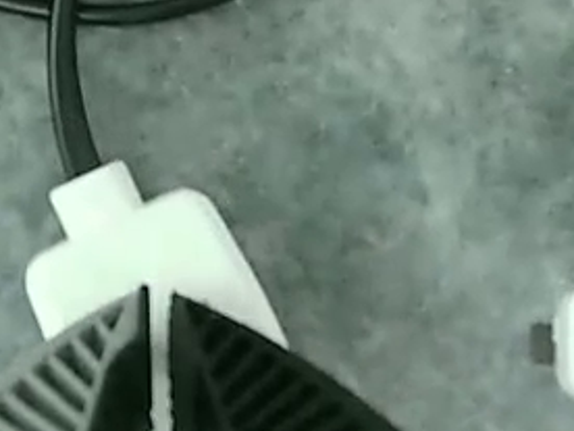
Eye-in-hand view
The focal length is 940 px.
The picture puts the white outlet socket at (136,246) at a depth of 13 centimeters.
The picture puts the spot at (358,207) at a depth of 15 centimeters.
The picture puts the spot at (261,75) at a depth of 15 centimeters.
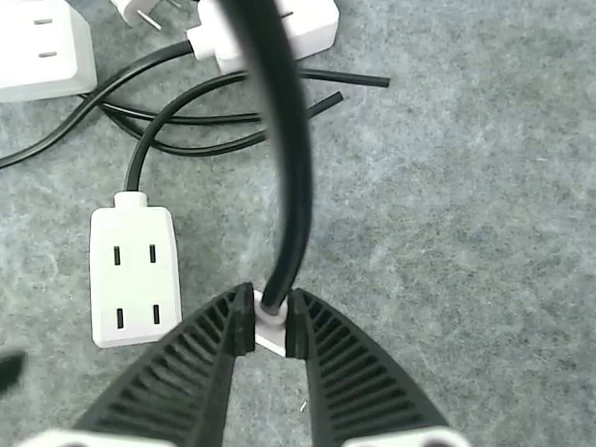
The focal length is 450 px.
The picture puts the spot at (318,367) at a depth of 10 centimeters.
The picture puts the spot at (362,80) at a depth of 19 centimeters.
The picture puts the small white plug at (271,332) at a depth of 13 centimeters.
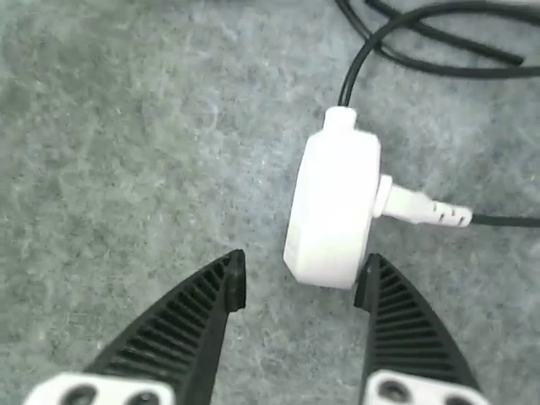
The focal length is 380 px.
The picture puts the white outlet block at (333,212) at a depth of 12 centimeters.
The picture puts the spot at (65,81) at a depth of 15 centimeters.
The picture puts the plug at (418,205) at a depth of 13 centimeters.
